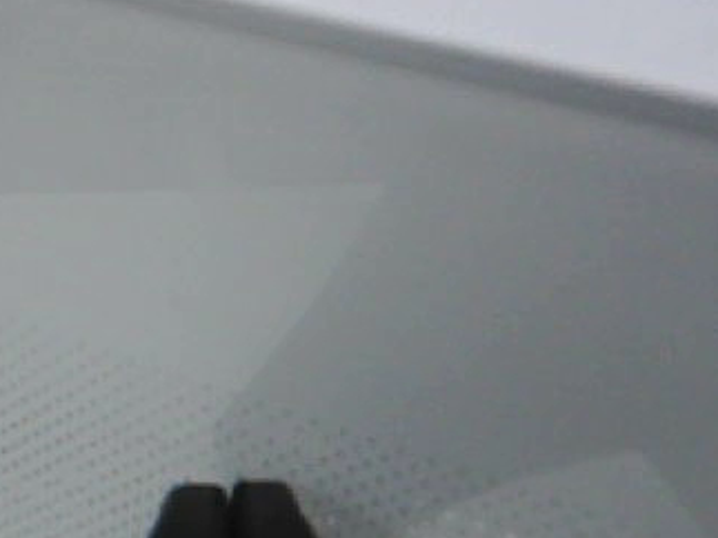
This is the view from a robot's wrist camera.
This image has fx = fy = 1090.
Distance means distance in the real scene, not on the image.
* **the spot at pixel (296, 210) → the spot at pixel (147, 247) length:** 2 cm
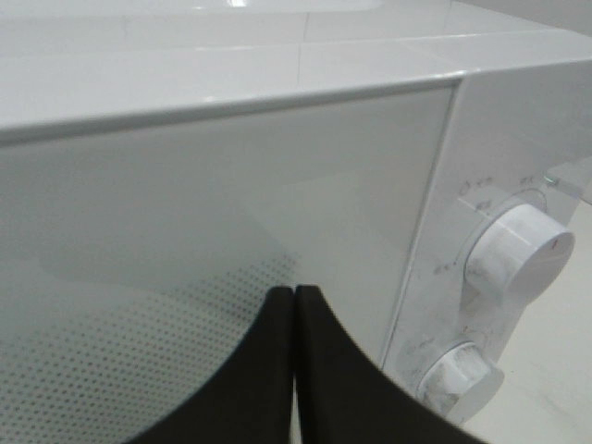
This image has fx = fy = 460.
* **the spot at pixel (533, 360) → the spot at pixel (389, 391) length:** 33 cm
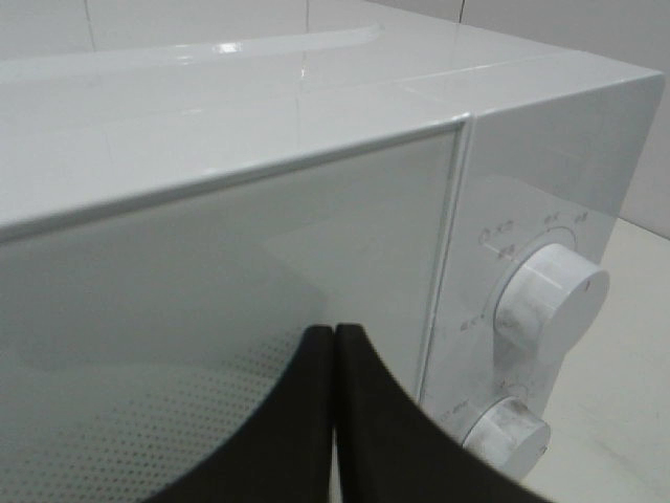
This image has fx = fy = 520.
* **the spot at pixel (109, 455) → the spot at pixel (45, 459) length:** 1 cm
